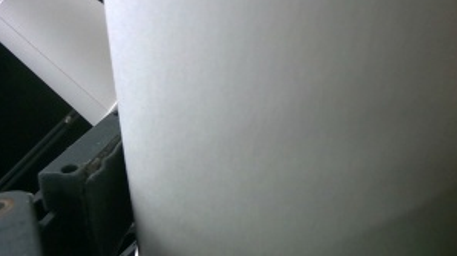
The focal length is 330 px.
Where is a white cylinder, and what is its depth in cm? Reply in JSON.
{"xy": [42, 16], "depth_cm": 22.6}
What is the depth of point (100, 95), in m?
0.229
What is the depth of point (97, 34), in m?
0.231
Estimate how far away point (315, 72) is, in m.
0.047
